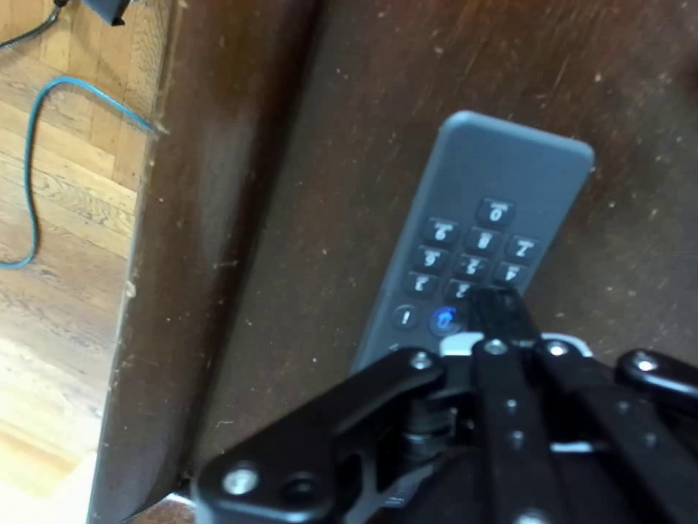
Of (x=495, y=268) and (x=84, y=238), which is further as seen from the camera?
(x=84, y=238)

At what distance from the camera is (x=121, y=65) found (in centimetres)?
92.8

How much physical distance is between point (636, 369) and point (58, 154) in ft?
3.720

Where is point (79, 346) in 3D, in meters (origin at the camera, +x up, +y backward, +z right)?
(-0.193, -1.284, -0.614)

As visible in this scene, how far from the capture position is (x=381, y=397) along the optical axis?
107 mm

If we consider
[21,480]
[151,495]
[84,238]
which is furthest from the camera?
[21,480]

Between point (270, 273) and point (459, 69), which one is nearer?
point (459, 69)

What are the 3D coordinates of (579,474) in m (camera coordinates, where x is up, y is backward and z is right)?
(-0.036, -0.086, 0.038)

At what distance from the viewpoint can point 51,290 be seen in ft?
4.000

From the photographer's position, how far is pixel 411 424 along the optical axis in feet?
0.398

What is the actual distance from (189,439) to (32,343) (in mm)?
1246

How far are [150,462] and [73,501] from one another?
1.402m

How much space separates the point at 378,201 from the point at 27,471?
1.766m

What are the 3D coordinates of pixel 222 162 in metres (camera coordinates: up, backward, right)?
(0.032, -0.176, -0.040)

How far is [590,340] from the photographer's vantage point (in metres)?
0.189

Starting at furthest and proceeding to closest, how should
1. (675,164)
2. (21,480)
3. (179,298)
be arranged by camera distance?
(21,480) → (179,298) → (675,164)

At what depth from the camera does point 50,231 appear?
1142mm

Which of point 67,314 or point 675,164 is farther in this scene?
point 67,314

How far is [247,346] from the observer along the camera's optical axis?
0.764 ft

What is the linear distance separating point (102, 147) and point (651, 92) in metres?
1.030

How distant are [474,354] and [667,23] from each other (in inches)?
4.20

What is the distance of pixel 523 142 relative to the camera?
0.459 feet

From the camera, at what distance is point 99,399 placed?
1.358 metres
